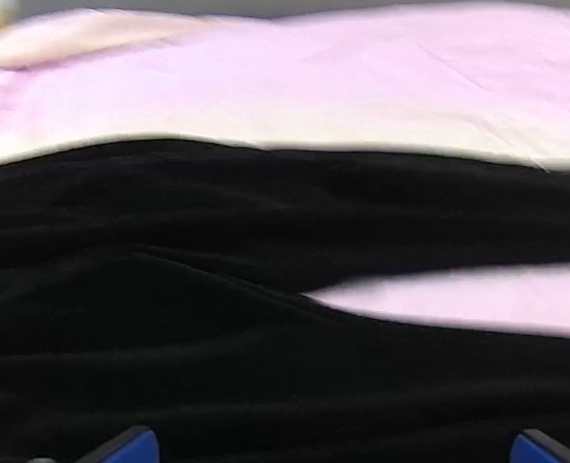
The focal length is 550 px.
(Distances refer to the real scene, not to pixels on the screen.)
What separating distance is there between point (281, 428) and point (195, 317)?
13.1 centimetres

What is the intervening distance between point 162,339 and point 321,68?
572 millimetres

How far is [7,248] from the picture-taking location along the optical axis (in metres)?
0.518

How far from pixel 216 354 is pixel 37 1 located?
1508mm

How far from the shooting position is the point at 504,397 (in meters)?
0.333

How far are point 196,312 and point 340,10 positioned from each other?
3.390ft

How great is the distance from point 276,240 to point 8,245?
0.912ft

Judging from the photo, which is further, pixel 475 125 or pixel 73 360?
pixel 475 125

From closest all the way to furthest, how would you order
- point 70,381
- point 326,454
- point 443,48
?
1. point 326,454
2. point 70,381
3. point 443,48

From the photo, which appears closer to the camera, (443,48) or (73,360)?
(73,360)

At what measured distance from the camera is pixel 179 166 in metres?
0.632

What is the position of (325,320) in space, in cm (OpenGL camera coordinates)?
(3.1, -6.7, -41.4)

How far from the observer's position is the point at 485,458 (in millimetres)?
299

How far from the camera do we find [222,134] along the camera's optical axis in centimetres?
71.4

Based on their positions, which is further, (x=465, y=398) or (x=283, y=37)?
(x=283, y=37)

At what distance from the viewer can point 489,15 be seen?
93.0 centimetres

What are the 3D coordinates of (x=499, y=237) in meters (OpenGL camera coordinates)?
(0.190, -0.003, -0.470)

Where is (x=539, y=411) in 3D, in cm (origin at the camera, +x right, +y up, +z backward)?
(17.0, -11.8, -32.8)

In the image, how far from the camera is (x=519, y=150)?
624 mm

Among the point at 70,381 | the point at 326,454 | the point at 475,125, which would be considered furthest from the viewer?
the point at 475,125

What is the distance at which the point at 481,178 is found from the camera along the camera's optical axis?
0.530m

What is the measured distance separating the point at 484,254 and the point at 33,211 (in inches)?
18.72

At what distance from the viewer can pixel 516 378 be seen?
0.354 meters
